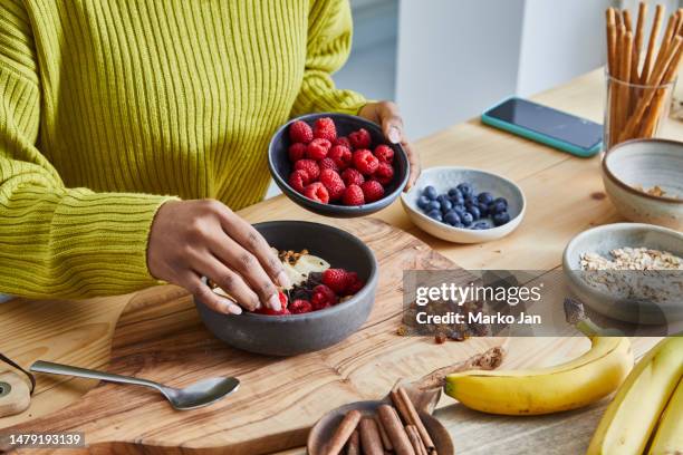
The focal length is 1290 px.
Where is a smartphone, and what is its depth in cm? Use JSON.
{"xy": [546, 126], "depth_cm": 150.6}
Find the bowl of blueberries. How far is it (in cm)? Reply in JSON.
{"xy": [464, 204], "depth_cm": 133.6}
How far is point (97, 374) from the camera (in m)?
1.11
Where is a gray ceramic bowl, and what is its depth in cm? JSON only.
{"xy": [314, 321], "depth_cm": 110.5}
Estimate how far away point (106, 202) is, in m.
1.15
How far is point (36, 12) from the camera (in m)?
1.16
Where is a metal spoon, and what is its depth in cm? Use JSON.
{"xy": [172, 394], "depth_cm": 108.8}
